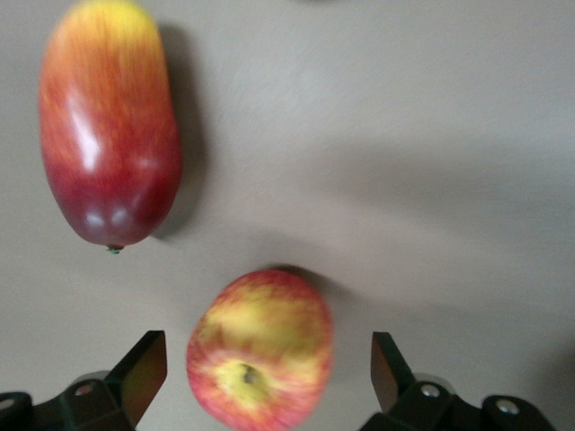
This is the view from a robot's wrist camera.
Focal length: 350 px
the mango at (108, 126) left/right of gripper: left
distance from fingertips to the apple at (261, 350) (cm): 1.7
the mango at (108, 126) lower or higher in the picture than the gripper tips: higher
